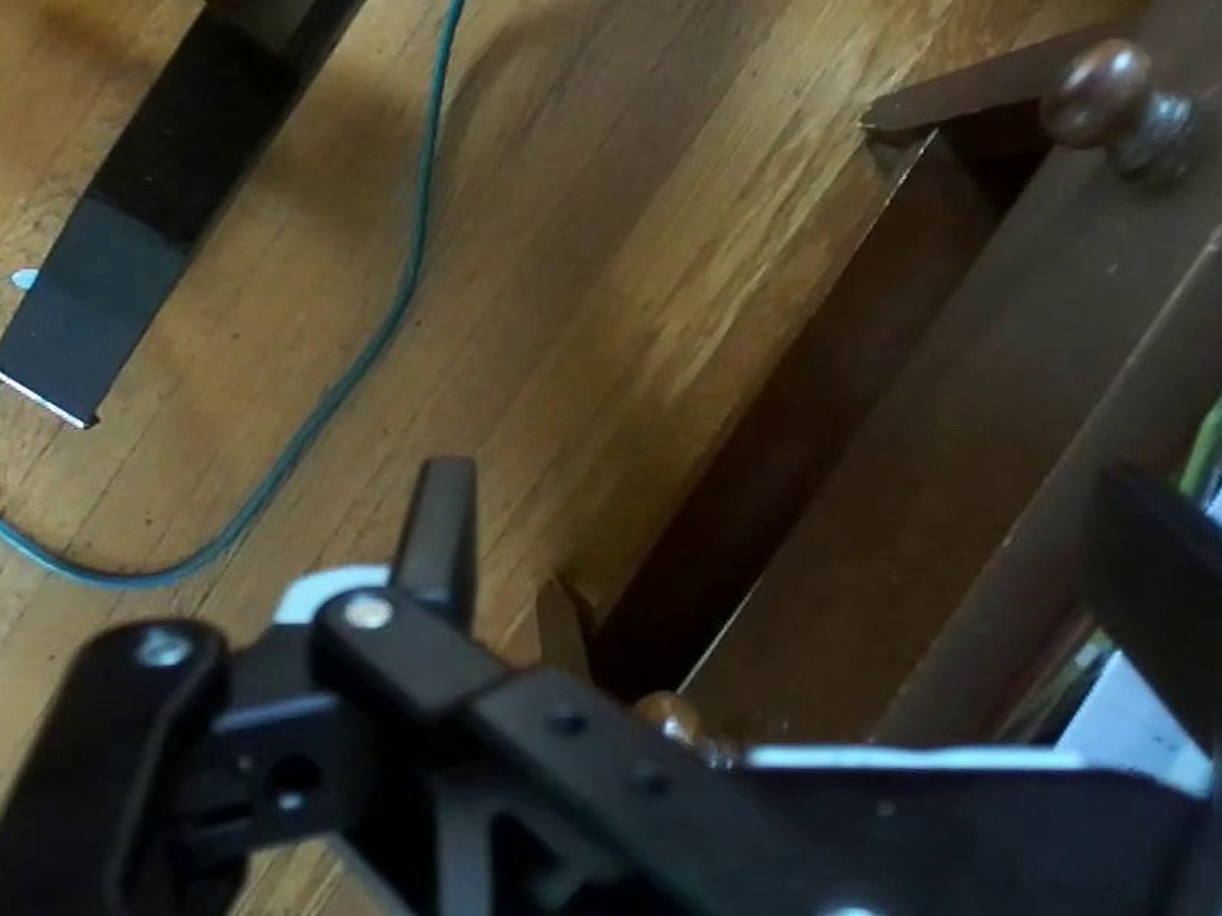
Question: Measuring sideways from the knob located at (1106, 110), which edge of the frame, right or left, could a ruler reach only in the longest distance?
Answer: left

Question: If a hook dragged the knob horizontally until it reached the nearer side edge of the picture, would it move left or right?
Answer: right

